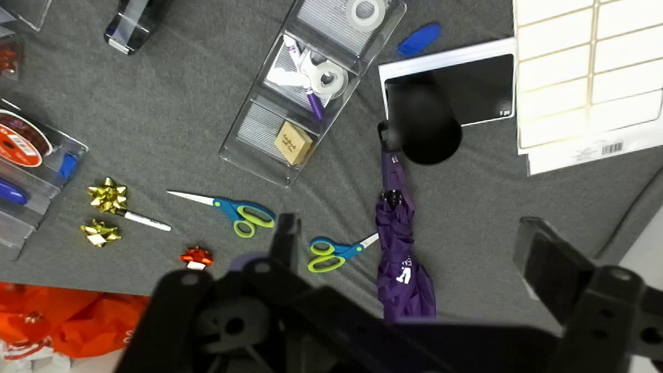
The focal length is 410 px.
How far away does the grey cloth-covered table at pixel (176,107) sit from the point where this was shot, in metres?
approximately 0.660 metres
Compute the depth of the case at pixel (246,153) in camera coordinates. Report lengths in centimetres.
approximately 70.8 centimetres
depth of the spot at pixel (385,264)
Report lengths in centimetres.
approximately 80.6 centimetres
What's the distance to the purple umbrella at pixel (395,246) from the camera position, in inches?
approximately 30.0 inches
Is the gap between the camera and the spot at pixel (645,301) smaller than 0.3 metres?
yes
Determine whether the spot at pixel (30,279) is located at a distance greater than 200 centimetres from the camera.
no
